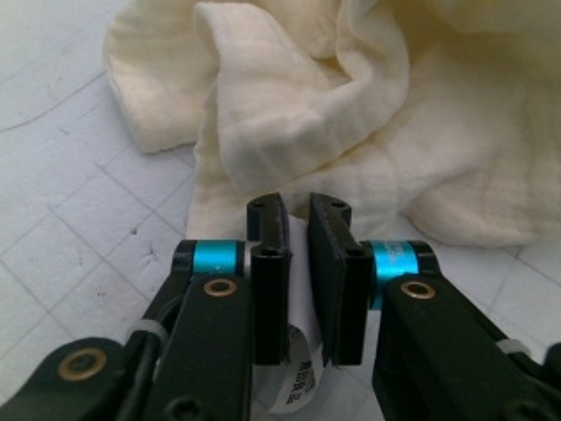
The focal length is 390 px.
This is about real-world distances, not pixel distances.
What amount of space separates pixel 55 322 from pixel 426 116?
0.383 feet

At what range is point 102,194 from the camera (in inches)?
4.68

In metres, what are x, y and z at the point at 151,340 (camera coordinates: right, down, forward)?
(-0.021, 0.022, 0.063)

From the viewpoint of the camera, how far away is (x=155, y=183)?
12.2 cm

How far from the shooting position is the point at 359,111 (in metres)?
0.10

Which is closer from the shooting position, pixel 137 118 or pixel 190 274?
pixel 190 274

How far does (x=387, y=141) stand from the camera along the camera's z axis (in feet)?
0.34

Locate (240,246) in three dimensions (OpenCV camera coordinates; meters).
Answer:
(-0.009, 0.008, 0.083)

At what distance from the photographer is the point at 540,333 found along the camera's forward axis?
111mm

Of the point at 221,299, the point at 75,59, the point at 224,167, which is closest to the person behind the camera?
the point at 221,299

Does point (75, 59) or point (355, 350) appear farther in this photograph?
point (75, 59)

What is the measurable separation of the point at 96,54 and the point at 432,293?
0.475 ft

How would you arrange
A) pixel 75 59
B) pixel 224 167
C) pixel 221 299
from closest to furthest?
pixel 221 299, pixel 224 167, pixel 75 59

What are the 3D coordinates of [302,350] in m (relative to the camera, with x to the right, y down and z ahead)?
(0.004, 0.029, 0.080)

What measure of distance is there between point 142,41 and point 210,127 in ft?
0.19

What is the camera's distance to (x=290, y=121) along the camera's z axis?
0.10 meters

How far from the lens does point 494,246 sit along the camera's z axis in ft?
0.40

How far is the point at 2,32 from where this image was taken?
0.482 feet

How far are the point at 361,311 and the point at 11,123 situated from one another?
13.1 centimetres

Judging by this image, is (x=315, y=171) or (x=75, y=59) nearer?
(x=315, y=171)

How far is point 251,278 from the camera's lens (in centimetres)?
7.5

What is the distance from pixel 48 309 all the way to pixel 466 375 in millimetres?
102

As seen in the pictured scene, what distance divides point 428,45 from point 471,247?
2.43 inches
